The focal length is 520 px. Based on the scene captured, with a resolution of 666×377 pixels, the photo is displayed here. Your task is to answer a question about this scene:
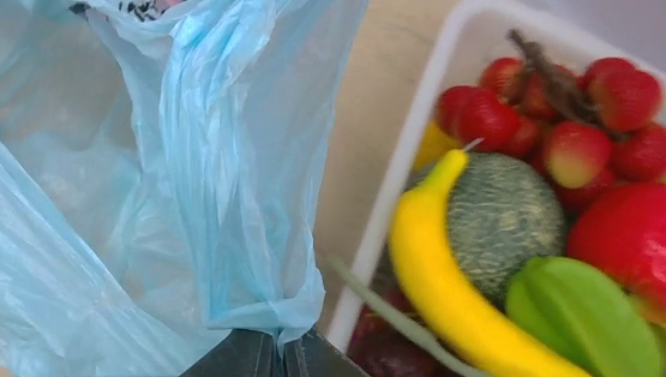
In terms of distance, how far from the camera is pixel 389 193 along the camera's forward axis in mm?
320

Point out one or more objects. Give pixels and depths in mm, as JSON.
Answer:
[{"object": "white tray", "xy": [465, 31], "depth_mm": 363}, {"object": "fake fruits", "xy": [537, 211], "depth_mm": 321}]

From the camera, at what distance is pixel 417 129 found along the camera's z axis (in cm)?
33.2

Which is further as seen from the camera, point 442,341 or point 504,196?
point 504,196

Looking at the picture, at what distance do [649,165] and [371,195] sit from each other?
189 mm

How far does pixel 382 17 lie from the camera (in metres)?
0.462

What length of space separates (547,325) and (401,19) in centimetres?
29.0

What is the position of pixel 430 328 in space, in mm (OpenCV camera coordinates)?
(53, 77, 290)

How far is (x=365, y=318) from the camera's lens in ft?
1.001

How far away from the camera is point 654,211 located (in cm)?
30.0

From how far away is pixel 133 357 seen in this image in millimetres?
230

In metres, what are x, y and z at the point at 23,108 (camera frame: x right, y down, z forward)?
(-0.187, -0.048, 0.300)

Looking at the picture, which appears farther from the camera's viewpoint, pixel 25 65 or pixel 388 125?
pixel 388 125

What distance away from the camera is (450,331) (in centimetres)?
27.8

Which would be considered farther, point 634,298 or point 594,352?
point 634,298

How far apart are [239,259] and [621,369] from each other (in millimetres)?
246

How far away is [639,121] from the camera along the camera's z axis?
32.8 cm

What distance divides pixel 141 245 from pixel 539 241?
226mm
